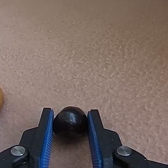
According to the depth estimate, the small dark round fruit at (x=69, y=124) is 11.1 cm from the camera.
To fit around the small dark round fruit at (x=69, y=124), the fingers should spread 2.3 cm.
